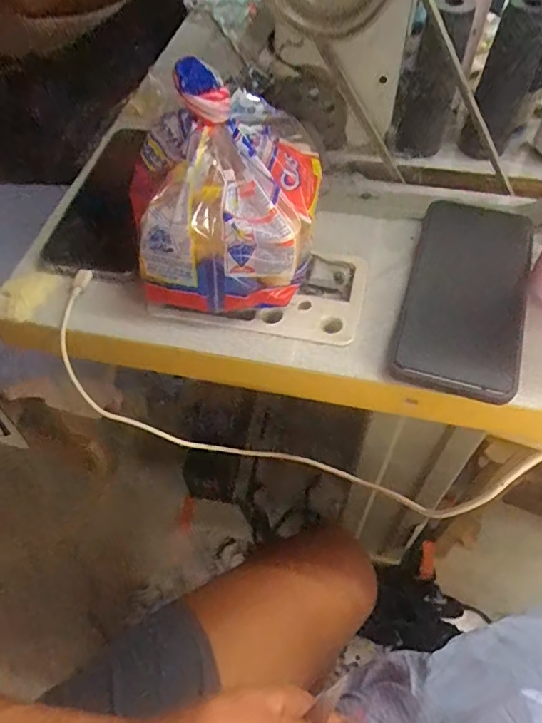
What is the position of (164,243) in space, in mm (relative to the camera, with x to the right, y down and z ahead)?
(-67, -74, 329)

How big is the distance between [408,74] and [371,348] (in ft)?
0.790

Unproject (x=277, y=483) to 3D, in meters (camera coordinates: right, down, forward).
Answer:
(0.012, 0.236, 1.015)

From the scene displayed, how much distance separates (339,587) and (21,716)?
28.7cm

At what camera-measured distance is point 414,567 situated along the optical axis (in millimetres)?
939

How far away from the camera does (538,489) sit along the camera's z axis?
2.975ft

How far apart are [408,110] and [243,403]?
726mm

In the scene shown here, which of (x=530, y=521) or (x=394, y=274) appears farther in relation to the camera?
(x=530, y=521)

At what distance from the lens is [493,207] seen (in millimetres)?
421

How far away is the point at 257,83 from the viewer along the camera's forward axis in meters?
0.456

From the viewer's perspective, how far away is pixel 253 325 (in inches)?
14.35

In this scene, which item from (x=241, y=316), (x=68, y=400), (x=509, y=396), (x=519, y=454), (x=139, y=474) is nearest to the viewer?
(x=509, y=396)

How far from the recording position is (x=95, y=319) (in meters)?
0.372

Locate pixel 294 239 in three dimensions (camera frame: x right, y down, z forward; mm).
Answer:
(14, -74, 320)

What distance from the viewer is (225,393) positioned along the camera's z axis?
106.6cm

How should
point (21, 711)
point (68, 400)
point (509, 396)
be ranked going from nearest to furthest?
point (21, 711) < point (509, 396) < point (68, 400)

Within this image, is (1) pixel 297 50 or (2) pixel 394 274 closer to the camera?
(2) pixel 394 274

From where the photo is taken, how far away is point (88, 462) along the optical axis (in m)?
1.008

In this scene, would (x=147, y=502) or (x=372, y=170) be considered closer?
(x=372, y=170)

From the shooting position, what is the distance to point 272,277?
34.1cm

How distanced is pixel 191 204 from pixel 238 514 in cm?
76.9

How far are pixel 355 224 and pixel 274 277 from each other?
11.5cm

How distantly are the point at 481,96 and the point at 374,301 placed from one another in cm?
21.5
